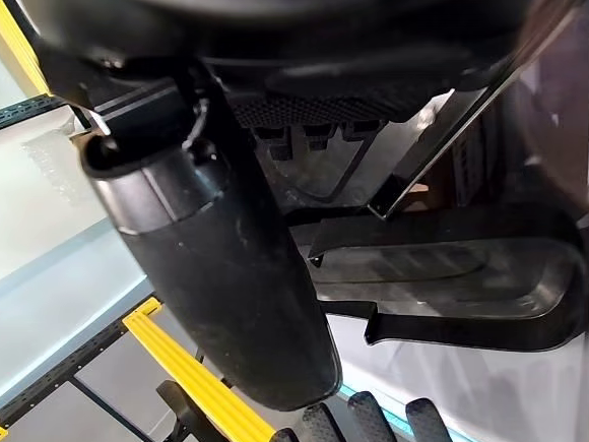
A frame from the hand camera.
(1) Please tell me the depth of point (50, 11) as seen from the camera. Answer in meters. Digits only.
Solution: 0.042
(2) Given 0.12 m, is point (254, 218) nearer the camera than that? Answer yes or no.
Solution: Yes
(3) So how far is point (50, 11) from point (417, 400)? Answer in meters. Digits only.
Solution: 0.184
